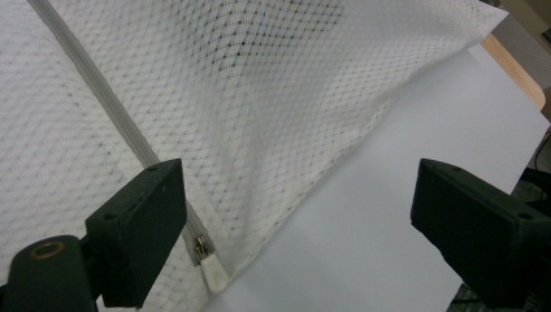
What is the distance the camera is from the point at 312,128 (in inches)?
8.80

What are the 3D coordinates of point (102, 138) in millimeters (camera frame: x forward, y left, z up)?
(173, 106, 11)

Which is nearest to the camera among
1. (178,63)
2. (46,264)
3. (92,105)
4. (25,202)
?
(46,264)

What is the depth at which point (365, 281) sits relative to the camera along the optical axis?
0.640 feet

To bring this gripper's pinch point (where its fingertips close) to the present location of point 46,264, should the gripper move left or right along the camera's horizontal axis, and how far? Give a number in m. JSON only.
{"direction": "left", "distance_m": 0.055}

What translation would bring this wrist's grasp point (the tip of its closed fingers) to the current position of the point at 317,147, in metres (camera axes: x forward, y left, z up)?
(0.107, -0.024, 0.013)

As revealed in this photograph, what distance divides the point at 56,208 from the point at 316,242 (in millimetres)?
156

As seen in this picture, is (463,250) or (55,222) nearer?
(463,250)

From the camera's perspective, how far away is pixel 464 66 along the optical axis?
1.069 ft

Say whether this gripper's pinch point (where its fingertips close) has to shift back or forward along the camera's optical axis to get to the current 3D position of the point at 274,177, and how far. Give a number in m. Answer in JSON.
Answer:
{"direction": "forward", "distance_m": 0.086}

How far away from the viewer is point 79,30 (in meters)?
0.191

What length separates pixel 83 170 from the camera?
163mm

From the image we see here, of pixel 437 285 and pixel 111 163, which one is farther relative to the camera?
pixel 437 285

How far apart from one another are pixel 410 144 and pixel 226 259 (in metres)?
0.186

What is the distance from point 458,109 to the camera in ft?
0.964

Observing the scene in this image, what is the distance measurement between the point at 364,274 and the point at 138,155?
0.560 feet

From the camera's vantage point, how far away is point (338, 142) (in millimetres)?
227

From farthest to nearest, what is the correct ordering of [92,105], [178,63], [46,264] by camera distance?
[178,63], [92,105], [46,264]

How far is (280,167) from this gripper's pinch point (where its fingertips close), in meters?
0.091

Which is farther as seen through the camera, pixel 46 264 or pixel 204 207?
pixel 204 207

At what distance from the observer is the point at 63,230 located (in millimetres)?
149

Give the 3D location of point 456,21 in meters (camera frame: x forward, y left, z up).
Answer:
(0.263, -0.171, 0.126)

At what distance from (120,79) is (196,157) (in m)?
0.075

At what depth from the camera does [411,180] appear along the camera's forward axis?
0.787 feet

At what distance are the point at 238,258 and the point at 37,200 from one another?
0.114 m

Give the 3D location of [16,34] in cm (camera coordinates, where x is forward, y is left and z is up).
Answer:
(17.8, 16.4, 7.7)

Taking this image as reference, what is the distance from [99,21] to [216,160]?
0.131 meters
